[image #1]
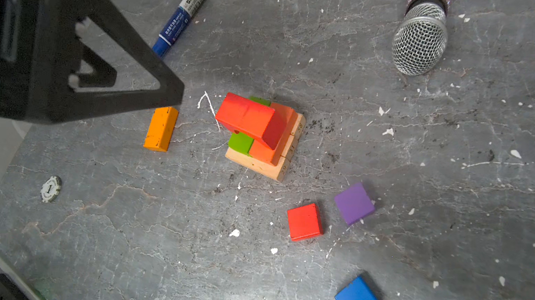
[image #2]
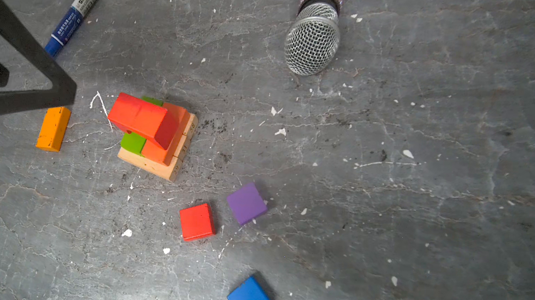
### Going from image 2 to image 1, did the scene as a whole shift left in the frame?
No.

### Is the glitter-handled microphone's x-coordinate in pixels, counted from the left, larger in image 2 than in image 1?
No.

